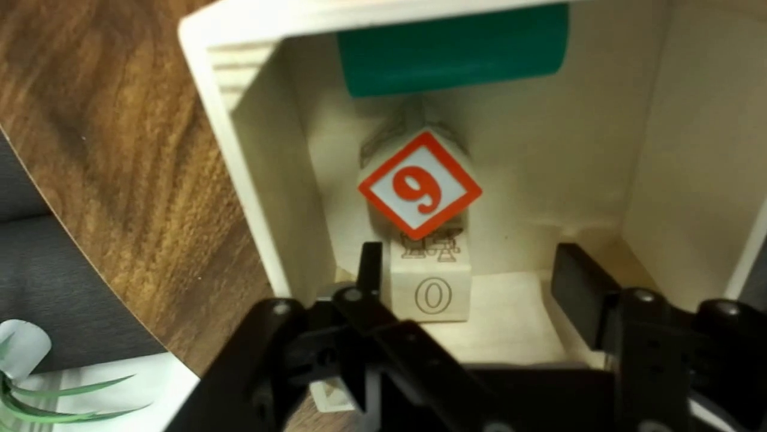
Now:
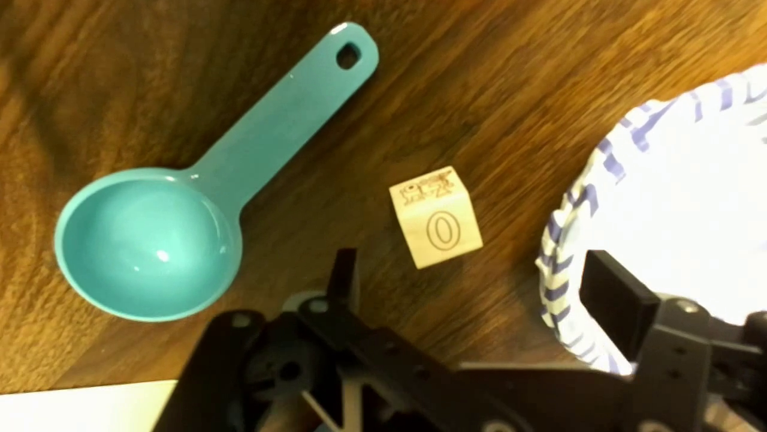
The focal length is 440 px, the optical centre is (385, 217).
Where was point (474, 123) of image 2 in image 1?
out of view
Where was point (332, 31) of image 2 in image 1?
out of view
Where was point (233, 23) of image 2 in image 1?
out of view
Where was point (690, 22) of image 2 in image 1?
out of view
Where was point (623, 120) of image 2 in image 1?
out of view
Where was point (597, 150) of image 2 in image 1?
out of view
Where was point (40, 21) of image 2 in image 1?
out of view
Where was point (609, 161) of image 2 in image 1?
out of view
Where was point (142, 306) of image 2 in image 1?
out of view
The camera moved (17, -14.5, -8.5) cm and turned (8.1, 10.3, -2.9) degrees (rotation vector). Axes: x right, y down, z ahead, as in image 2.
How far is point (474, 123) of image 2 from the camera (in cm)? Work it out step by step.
In image 1: out of view, so can't triangulate
Depth by eye ≈ 19.4 cm
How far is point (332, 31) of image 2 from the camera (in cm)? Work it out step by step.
In image 1: out of view, so can't triangulate
Depth by eye ≈ 16.5 cm
